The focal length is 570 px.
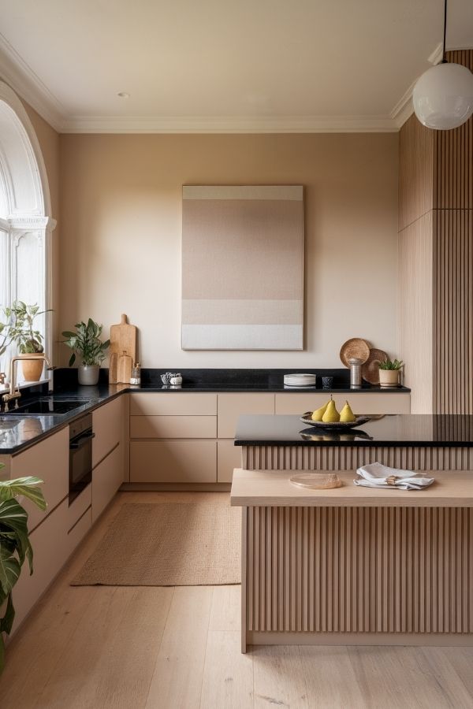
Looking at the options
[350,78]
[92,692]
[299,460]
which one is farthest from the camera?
[350,78]

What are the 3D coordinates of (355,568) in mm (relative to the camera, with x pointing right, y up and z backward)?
(487, -872, -2336)

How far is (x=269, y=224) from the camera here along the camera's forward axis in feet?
16.0

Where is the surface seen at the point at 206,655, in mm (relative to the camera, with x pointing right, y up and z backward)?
(-117, -1192, -2273)

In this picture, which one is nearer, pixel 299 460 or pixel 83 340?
pixel 299 460

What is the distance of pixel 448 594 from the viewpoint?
7.63ft

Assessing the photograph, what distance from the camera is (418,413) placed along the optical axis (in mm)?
4293

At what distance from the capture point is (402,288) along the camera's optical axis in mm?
4812

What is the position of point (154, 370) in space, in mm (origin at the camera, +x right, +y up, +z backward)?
(-716, -140, -4980)

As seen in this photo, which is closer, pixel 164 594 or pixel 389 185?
pixel 164 594

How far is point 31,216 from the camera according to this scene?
449 centimetres

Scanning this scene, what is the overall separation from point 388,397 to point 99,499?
2299 mm

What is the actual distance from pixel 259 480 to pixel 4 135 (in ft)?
10.8

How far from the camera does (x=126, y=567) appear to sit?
313 centimetres

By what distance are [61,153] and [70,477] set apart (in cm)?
310

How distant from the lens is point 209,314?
4910mm

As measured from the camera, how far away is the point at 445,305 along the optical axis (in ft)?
12.8

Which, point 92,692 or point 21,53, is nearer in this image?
point 92,692

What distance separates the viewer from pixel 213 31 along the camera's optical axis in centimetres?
340

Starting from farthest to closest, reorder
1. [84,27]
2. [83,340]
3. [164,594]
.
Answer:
[83,340] > [84,27] > [164,594]

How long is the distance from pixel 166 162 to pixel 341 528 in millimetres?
3670

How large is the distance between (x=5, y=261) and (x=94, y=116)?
1453 millimetres

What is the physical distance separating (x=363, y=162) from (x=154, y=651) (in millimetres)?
4108
